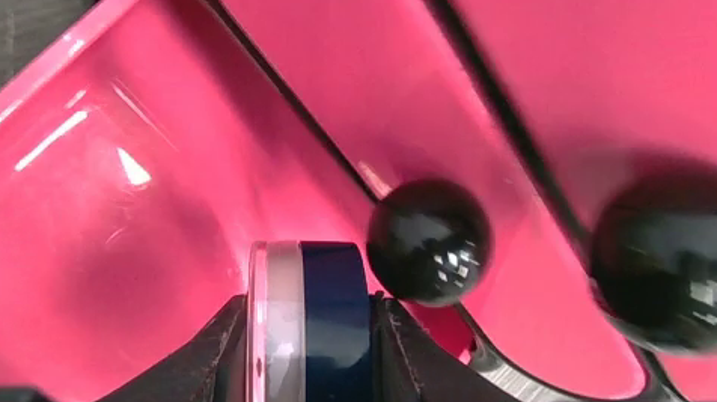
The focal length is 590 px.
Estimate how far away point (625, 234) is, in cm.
9.4
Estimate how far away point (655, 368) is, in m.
0.15
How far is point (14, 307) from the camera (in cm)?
17.2
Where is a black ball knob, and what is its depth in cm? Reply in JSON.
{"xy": [428, 235], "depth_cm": 13.1}
